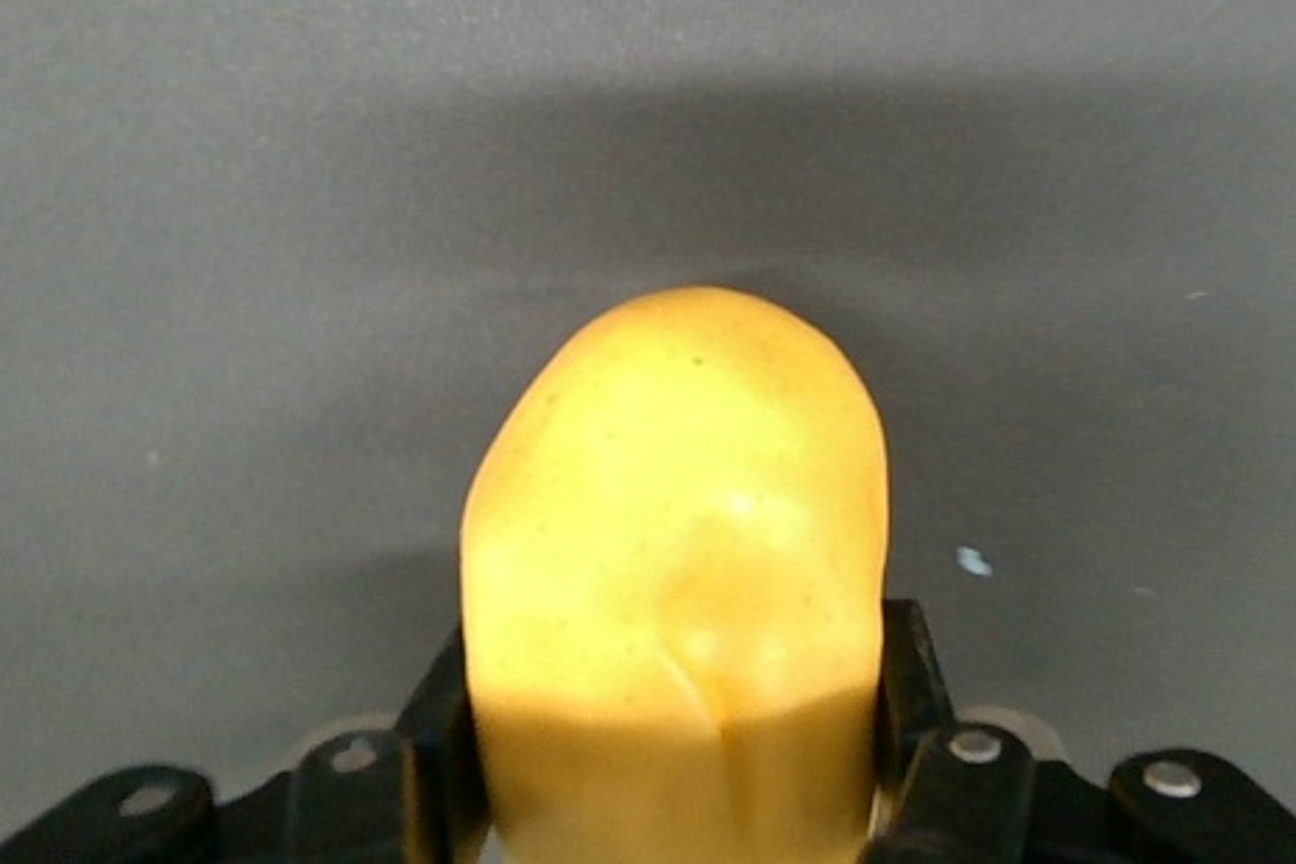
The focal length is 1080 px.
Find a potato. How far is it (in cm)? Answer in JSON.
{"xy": [673, 542], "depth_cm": 12.4}
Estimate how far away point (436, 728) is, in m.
0.124
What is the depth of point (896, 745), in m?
0.125
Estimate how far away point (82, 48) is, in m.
0.157
